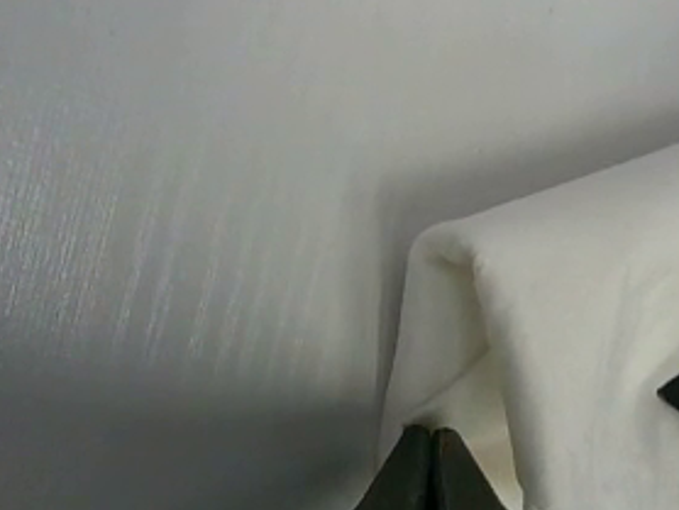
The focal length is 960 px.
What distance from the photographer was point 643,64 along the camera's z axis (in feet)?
0.616

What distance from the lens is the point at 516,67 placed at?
157mm

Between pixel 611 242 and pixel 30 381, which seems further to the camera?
pixel 611 242

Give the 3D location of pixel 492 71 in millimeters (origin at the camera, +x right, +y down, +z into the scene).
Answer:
(24, -29, 153)

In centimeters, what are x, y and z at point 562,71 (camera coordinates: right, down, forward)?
(3.9, -3.2, 16.7)

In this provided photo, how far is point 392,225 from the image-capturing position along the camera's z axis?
0.142 metres

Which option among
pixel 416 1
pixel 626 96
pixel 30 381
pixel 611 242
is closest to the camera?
pixel 30 381

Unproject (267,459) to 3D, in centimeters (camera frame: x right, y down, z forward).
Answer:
(-1.0, 2.8, 13.1)

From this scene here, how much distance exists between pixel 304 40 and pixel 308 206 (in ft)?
0.069

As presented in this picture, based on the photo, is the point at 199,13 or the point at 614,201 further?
the point at 614,201

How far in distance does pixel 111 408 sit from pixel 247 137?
0.036 m

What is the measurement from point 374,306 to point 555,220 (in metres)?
0.034

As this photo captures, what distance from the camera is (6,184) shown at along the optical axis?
9.9cm

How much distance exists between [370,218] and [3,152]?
0.178 feet

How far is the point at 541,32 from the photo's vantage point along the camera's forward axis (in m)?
0.161

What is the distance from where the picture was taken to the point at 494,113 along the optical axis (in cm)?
15.5

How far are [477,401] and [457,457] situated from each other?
0.084 feet

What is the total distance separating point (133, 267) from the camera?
0.111 meters

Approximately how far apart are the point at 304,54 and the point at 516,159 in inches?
2.03

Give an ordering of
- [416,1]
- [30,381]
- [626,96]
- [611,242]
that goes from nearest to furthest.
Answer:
[30,381] < [416,1] < [611,242] < [626,96]

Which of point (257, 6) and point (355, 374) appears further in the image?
point (355, 374)

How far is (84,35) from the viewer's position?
4.04 inches

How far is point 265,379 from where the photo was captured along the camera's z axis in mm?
129
